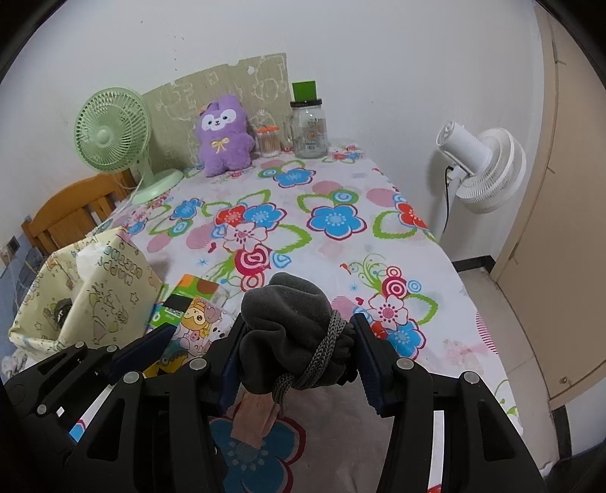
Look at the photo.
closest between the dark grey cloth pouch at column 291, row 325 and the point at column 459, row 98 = dark grey cloth pouch at column 291, row 325
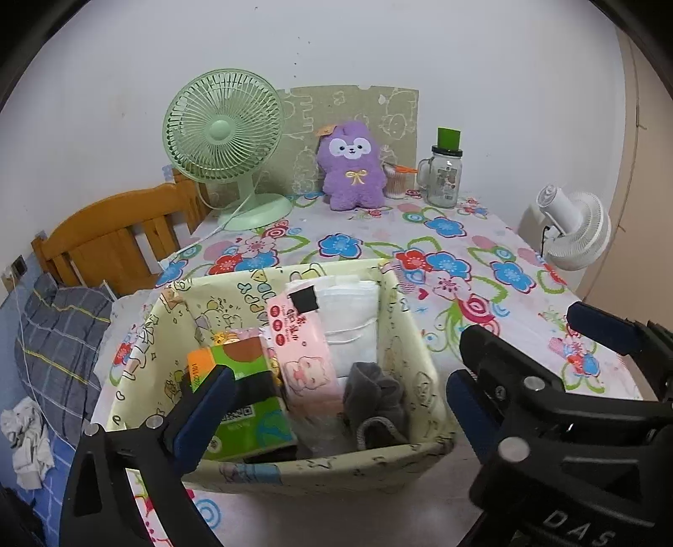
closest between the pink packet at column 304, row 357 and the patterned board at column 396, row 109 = pink packet
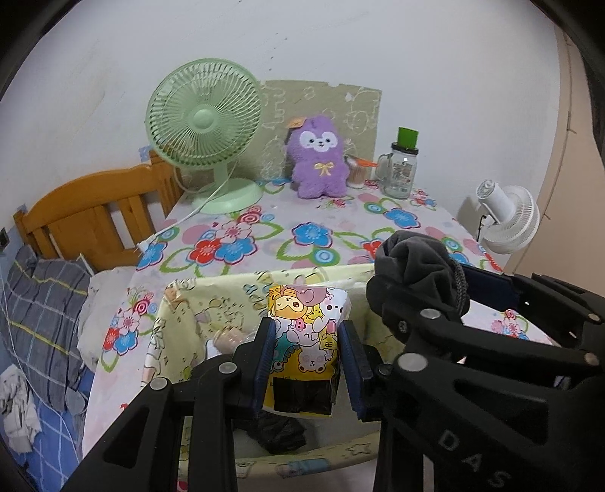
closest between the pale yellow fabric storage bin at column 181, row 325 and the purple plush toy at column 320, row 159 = pale yellow fabric storage bin
